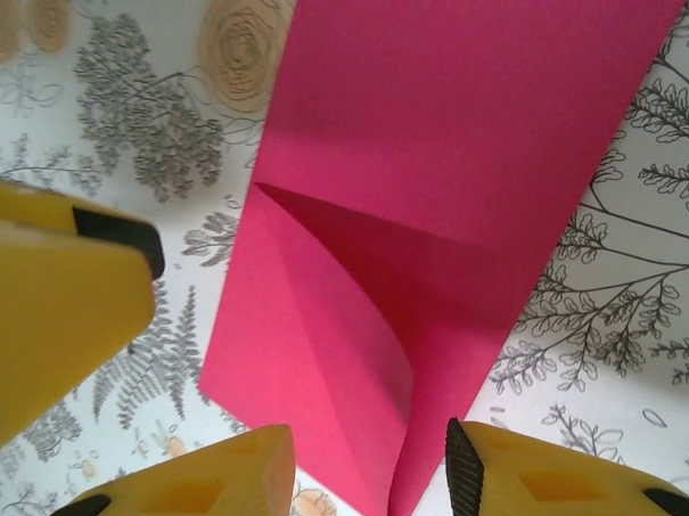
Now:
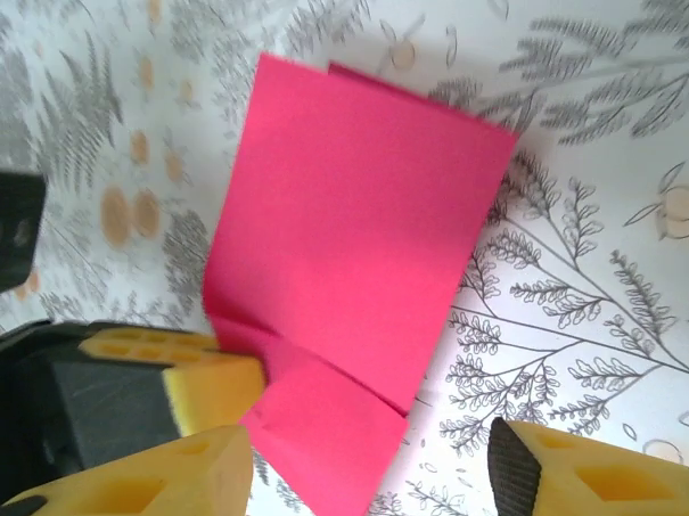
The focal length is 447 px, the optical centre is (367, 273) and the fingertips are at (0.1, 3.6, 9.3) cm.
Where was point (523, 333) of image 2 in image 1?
[643, 236]
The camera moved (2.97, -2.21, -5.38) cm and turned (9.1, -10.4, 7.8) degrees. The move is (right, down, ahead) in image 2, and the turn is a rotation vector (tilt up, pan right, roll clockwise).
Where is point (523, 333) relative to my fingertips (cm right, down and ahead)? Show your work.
Same point in image 1: (643, 236)
Lens distortion: small
With the camera's turn undone = (643, 236) rotated by (-9.1, 10.4, -7.8) degrees = (764, 259)
Disparity in x = 764 - 523 = 241 px
Pixels from centre = 764 - 367 = 397 px
Depth = (focal length · move right - pixels from centre · move ahead) / disparity = (447 · 2.97 - 397 · (-5.38)) / 241 = (1327.59 - (-2135.86)) / 241 = 3463.45 / 241 = 14.4 cm
Right of the camera = (x - centre x) · depth / focal length = (523 - 367) · 14.4 / 447 = 5.0 cm
Down from the camera = (y - centre y) · depth / focal length = (333 - 273) · 14.4 / 447 = 1.9 cm
Offset = (right, down, depth) - fingertips = (5.0, 1.9, 14.4) - (0.1, 3.6, 9.3) = (4.9, -1.7, 5.1) cm
Would the fingertips close on that exact spot? no
